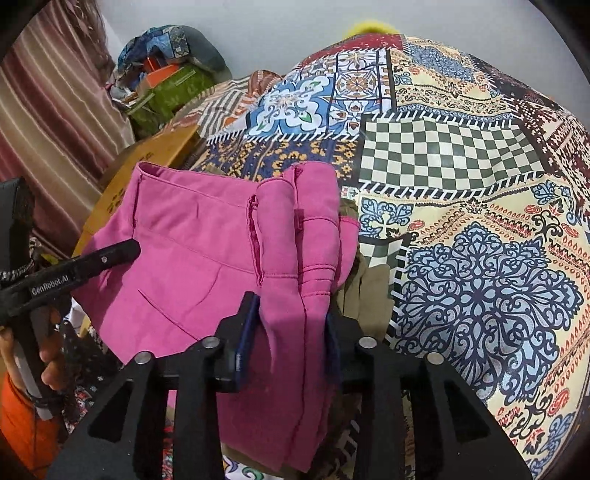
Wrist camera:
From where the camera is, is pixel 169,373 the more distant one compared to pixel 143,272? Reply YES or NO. NO
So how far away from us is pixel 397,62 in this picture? around 8.9 inches
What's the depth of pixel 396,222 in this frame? around 6.8 inches
